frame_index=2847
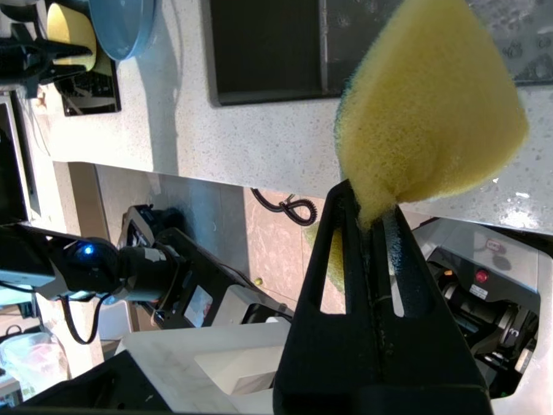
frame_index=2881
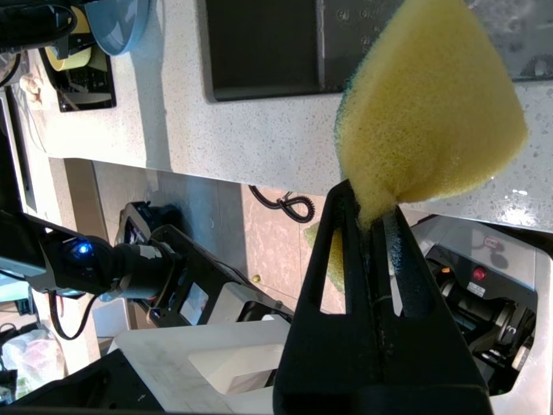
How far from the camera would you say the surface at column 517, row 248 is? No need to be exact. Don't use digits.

eighty-four centimetres

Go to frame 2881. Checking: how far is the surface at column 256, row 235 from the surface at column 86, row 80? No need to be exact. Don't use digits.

one hundred twenty-nine centimetres

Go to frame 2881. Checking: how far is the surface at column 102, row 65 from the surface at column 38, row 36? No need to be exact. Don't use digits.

twenty-one centimetres

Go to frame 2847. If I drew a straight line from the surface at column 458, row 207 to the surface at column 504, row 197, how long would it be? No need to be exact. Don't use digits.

four centimetres

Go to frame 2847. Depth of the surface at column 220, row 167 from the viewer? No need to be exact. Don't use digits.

fifty-five centimetres

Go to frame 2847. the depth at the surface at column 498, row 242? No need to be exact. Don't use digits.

eighty-seven centimetres

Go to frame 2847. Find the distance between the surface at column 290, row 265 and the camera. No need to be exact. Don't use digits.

one hundred ninety centimetres

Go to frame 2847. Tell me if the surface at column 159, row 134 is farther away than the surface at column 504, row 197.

yep

